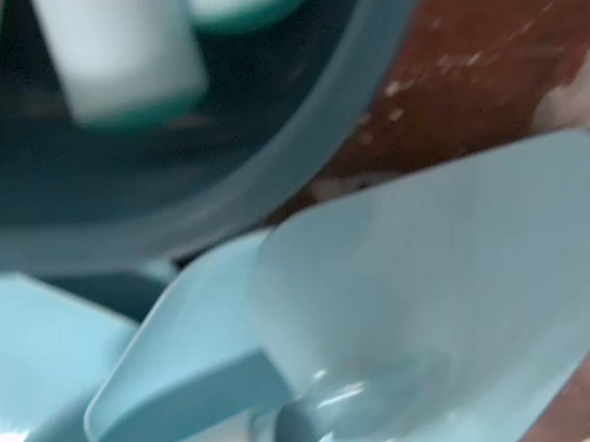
Compare the depth of the loose blue shovels at (429, 321) and the spot at (44, 241); which is closer to the camera? -> the spot at (44, 241)
how much farther is the spot at (91, 377) compared to the spot at (342, 301) -> roughly 0.035 m
The spot at (452, 279) — depth? -> roughly 0.110 m
Estimate the real-world distance between the loose blue shovels at (429, 321) and the spot at (434, 345). -> roughly 0.005 m
How far does the spot at (434, 345) lie from the point of view of this shot? -> roughly 0.110 m
Tell me if the spot at (434, 173) is beyond 0.05 m from the camera. -> yes
the depth at the spot at (87, 32)? -> roughly 0.106 m
